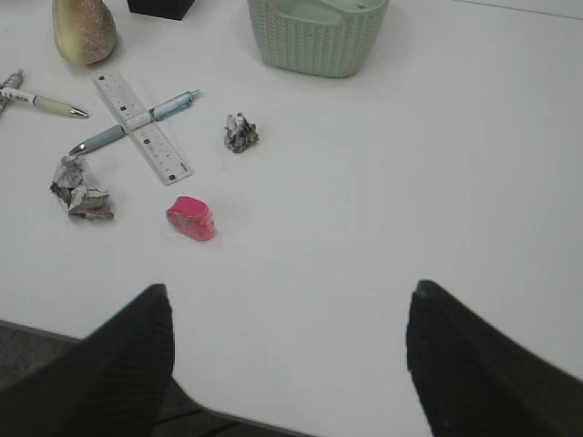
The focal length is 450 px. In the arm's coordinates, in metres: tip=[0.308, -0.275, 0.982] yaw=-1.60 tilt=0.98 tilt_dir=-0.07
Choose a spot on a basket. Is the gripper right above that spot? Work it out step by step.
Basket: at (314, 35)
Where the gripper would land: (267, 407)
Error right in the picture ≈ 0.047 m
Error up in the picture ≈ 0.355 m
Picture right, in the arm's axes = (cos(yaw), sin(yaw)) = (cos(-1.60), sin(-1.60)) = (-0.029, -1.000)
Picture up, in the arm's axes = (-sin(yaw), cos(yaw)) = (1.000, -0.029)
Move = error right × picture right + error up × picture up = 0.047 × (-0.029, -1.000) + 0.355 × (1.000, -0.029) = (0.354, -0.057) m
Goal = tip + move = (0.308, -0.275) + (0.354, -0.057) = (0.662, -0.332) m
Length of the move = √(0.354² + (-0.057)²) = 0.359 m
Lined up (within 0.02 m)? 0.359 ≥ 0.02, so no
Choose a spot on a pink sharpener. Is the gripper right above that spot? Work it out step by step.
Pink sharpener: at (189, 217)
Where the gripper would land: (267, 407)
Error right in the picture ≈ -0.064 m
Error up in the picture ≈ 0.138 m
Picture right, in the arm's axes = (cos(yaw), sin(yaw)) = (cos(-1.60), sin(-1.60)) = (-0.029, -1.000)
Picture up, in the arm's axes = (-sin(yaw), cos(yaw)) = (1.000, -0.029)
Move = error right × picture right + error up × picture up = -0.064 × (-0.029, -1.000) + 0.138 × (1.000, -0.029) = (0.140, 0.060) m
Goal = tip + move = (0.308, -0.275) + (0.140, 0.060) = (0.448, -0.215) m
Length of the move = √(0.140² + 0.060²) = 0.152 m
Lined up (within 0.02 m)? 0.152 ≥ 0.02, so no
